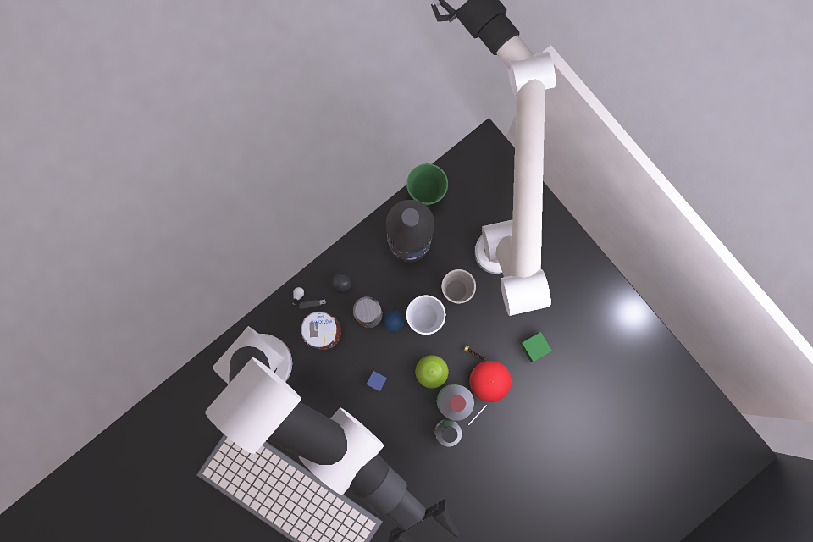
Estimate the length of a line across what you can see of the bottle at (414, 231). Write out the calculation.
Physical size ≈ 8.4 cm
Endpoints: (386, 231), (433, 231)
Size in the image = 433 − 386 = 47 px
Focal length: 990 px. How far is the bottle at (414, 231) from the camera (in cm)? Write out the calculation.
Distance = focal length × physical size / size in the image = 990 × 8.4 / 47 = 176.9 cm
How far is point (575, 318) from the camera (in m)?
2.00
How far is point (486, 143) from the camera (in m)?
2.04
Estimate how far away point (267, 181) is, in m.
2.78
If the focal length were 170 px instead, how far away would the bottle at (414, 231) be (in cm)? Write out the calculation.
Distance = focal length × physical size / size in the image = 170 × 8.4 / 47 = 30.4 cm
